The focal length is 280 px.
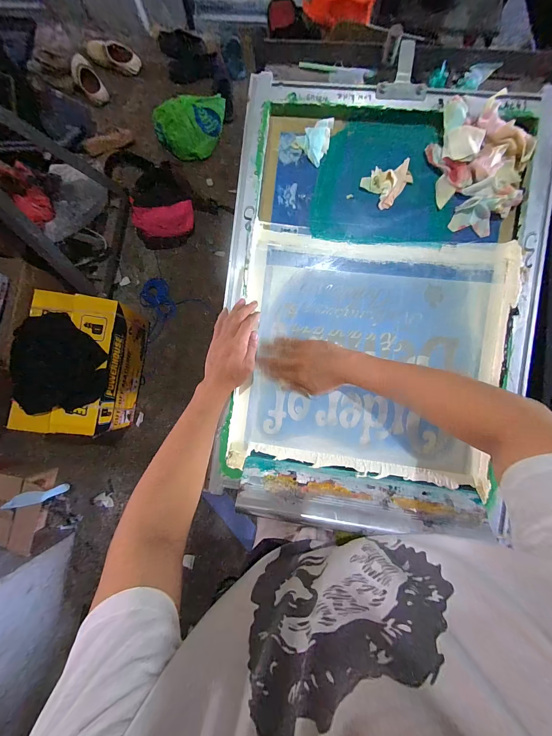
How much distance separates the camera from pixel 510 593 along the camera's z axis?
0.208 meters

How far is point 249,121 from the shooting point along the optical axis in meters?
0.506

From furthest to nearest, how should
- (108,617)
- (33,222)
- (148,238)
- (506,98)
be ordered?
(148,238)
(33,222)
(506,98)
(108,617)

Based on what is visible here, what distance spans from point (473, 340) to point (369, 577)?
42.1 cm

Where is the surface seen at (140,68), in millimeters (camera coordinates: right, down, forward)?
(-874, -1929, 1783)

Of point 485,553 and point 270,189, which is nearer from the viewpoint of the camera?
point 485,553

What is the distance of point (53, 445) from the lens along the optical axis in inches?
56.04

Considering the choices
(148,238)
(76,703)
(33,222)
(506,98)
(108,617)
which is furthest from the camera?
(148,238)

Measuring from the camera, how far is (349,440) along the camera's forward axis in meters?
0.518

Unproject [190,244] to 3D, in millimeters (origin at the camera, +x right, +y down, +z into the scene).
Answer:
(-485, -697, 1565)

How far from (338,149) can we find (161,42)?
7.139 feet

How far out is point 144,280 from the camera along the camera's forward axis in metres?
1.553

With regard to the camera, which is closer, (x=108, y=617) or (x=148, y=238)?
(x=108, y=617)

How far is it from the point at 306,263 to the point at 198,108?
155.5 centimetres

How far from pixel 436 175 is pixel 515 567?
58.5 cm

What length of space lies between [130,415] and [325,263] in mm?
1301

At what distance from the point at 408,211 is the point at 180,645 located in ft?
2.210

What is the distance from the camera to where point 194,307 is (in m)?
1.610

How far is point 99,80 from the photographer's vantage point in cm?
175.7

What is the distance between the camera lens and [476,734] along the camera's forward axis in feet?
0.494

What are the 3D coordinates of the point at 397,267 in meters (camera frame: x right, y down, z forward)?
(0.222, -0.183, 0.507)

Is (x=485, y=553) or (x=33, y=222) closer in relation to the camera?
(x=485, y=553)

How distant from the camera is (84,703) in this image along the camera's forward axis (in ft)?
0.637
